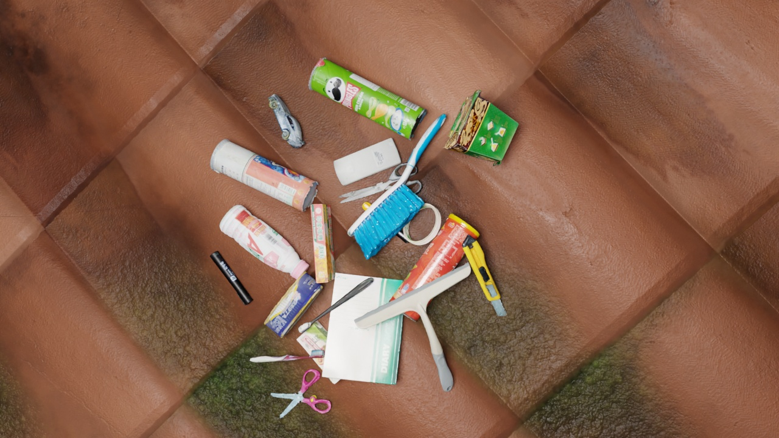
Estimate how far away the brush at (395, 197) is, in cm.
110.9
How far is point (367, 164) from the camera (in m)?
1.139
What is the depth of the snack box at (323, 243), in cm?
113.1
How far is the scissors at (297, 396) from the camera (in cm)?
116.9
